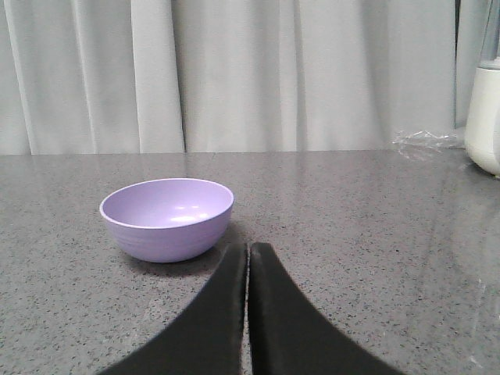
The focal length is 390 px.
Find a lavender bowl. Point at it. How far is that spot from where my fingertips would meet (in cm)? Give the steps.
Where the fingertips would meet: pixel (249, 274), depth ≈ 12.0 cm
Lavender bowl: pixel (170, 219), depth ≈ 44.8 cm
Forward = object depth - fingertip depth = 44.8 - 12.0 = 32.8 cm
Right of the fingertips ≈ -9.0 cm
Down from the fingertips ≈ 1.8 cm
Straight-line distance = √(forward² + right² + down²) = √(32.8² + (-9.0)² + 1.8²) = 34.1 cm
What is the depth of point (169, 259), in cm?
36.3
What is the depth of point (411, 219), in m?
0.480
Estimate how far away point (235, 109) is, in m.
0.799
